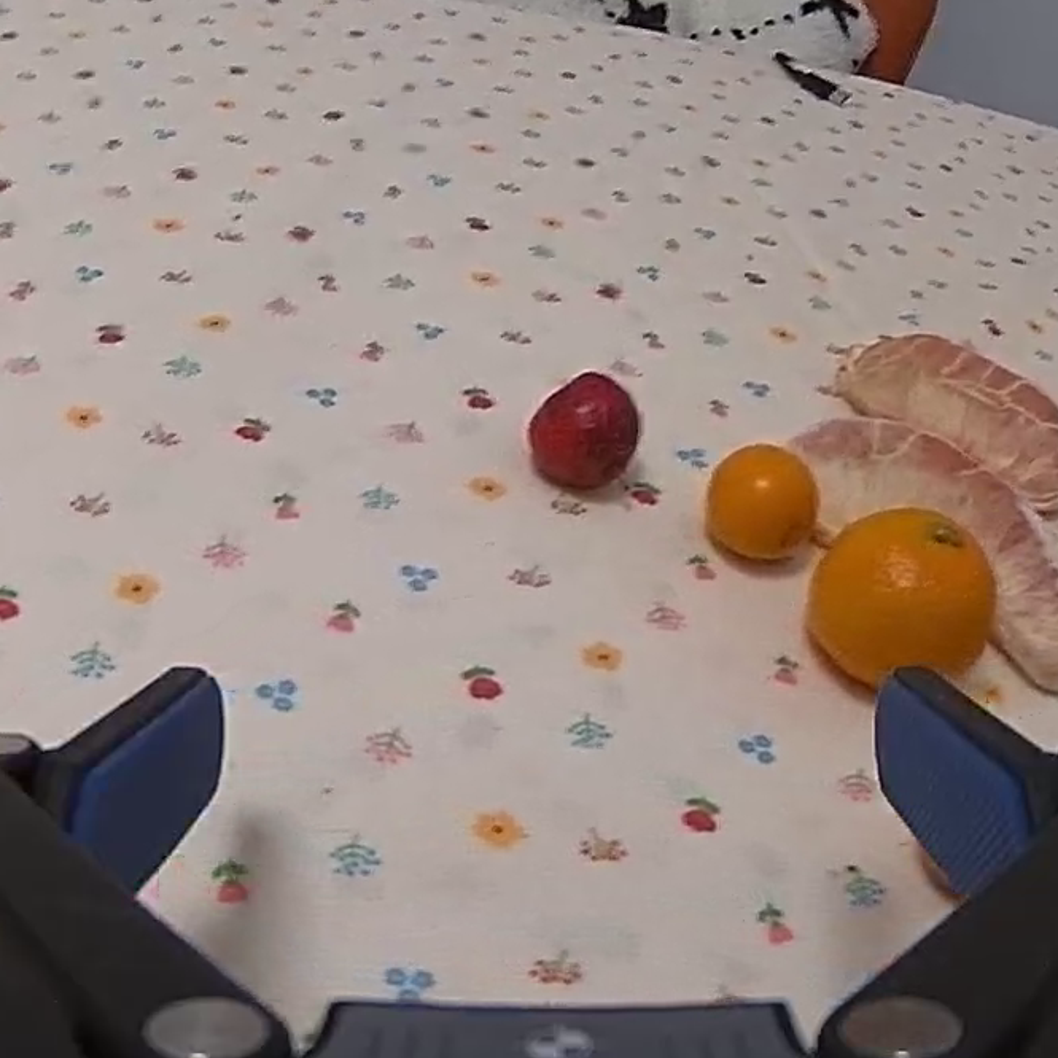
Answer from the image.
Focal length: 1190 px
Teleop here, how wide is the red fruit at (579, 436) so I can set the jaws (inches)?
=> 1.0 in
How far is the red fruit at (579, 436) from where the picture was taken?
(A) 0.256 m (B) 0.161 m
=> A
